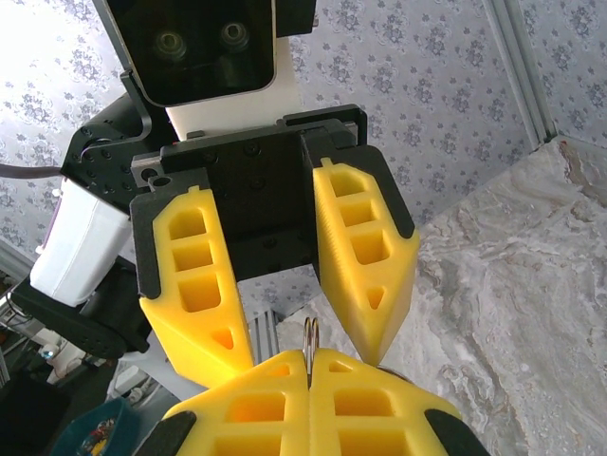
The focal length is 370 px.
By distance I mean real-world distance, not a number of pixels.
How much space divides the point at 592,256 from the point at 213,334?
61.7 centimetres

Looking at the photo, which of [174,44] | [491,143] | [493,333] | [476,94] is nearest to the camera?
[174,44]

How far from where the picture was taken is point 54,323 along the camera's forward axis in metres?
0.384

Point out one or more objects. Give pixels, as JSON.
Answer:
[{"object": "keyring", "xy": [309, 334]}]

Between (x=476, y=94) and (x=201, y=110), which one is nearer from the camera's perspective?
(x=201, y=110)

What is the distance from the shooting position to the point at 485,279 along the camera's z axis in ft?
1.996

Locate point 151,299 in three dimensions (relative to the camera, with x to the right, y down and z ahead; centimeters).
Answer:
(-4.2, 2.0, 10.1)

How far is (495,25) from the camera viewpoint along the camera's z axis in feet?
2.213

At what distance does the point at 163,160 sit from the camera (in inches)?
5.28

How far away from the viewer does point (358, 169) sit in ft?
0.423

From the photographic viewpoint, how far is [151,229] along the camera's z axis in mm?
114

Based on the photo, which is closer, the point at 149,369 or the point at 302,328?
the point at 149,369

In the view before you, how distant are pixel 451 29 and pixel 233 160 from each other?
696 mm

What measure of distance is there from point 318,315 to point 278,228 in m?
0.651

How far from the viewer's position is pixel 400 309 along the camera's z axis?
4.37 inches

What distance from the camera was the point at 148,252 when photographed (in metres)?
0.109

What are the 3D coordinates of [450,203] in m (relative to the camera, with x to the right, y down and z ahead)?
(0.335, -0.057, 0.852)

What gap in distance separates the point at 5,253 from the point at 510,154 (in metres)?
1.064
